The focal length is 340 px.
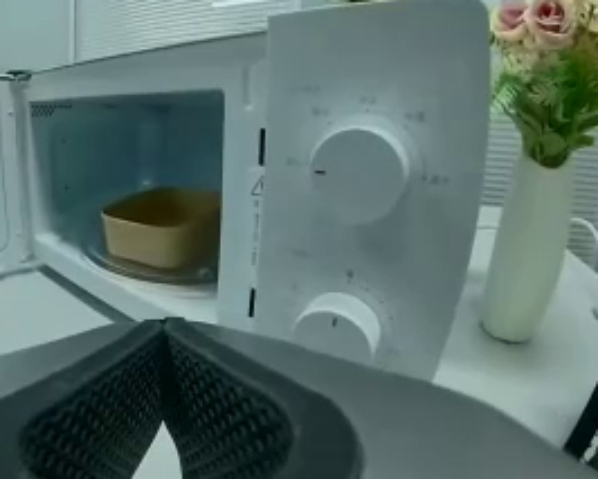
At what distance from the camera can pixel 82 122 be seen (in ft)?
1.186

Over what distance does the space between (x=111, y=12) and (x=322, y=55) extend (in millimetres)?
1503

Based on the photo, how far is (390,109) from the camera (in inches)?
5.29

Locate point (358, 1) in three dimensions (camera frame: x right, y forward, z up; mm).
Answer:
(65, 259, 196)

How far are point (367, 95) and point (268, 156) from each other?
53 millimetres

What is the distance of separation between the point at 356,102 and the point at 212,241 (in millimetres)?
250

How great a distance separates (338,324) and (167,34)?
1323mm

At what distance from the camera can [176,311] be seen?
0.891 feet

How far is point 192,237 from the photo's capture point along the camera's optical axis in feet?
1.070

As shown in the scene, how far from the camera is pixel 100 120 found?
391mm

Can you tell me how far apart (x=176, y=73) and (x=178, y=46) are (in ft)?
0.061

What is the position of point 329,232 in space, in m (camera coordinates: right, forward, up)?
(0.014, 0.160, 0.003)

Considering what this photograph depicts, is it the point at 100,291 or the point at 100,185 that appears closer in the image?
the point at 100,291

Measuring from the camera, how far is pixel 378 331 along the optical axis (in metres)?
0.162

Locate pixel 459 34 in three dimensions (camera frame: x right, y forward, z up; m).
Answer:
(0.065, 0.117, 0.070)

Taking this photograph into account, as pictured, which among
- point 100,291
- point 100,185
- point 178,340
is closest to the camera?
point 178,340

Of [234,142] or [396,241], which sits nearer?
[396,241]

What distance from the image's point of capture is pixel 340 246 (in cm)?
16.0

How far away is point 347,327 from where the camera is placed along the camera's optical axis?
0.156 metres

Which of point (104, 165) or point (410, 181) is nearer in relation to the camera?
point (410, 181)

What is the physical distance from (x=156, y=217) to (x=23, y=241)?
0.174 metres

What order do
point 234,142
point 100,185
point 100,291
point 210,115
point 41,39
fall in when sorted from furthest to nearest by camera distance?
point 41,39, point 210,115, point 100,185, point 100,291, point 234,142

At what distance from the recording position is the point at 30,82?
26.6 centimetres
